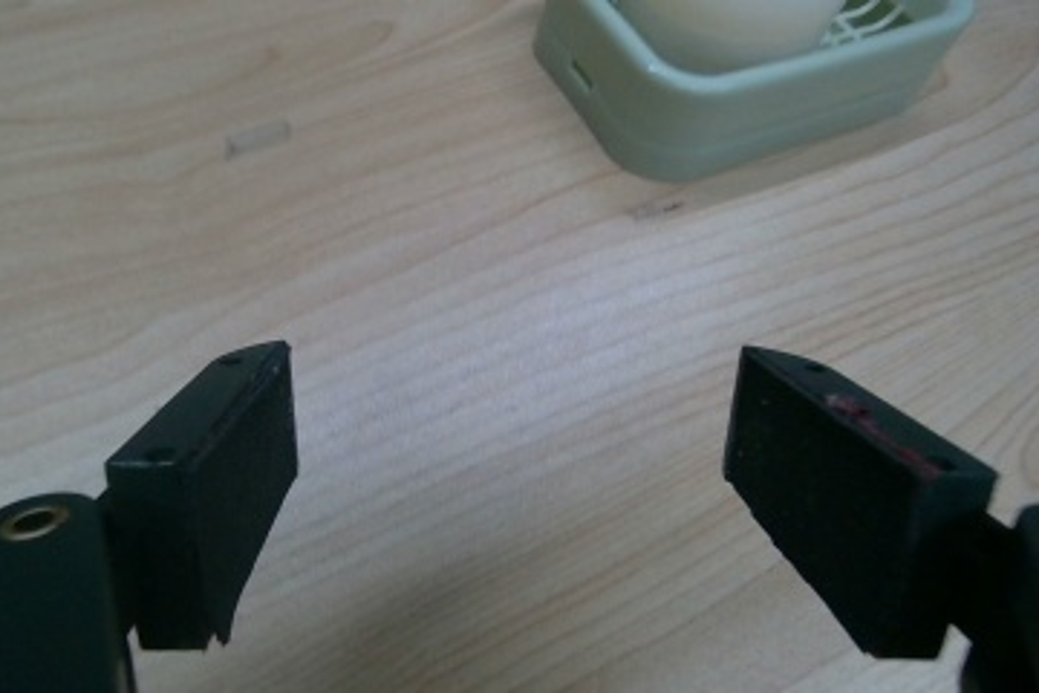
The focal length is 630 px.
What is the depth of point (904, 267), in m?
0.185
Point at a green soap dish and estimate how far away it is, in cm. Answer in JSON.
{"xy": [682, 122], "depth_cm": 17.9}
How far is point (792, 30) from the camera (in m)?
0.174
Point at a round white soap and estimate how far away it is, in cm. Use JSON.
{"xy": [708, 36], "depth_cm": 17.6}
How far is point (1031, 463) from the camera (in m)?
0.157
